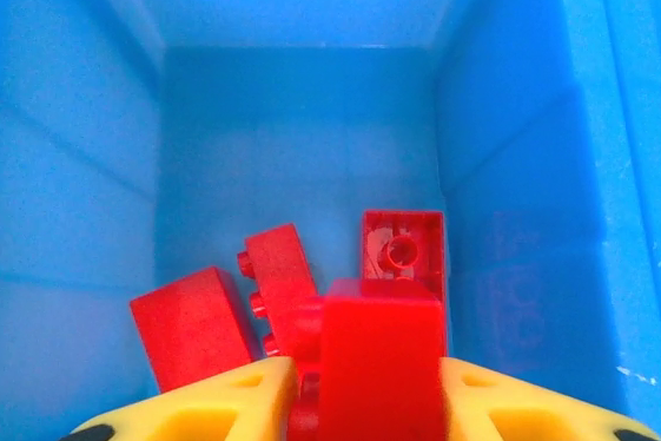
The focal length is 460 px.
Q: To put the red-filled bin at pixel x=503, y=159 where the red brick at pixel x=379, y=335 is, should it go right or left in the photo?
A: left
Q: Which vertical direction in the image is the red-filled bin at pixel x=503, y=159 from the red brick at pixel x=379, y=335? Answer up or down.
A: up
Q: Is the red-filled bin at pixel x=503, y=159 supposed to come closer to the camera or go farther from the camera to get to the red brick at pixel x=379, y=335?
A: closer
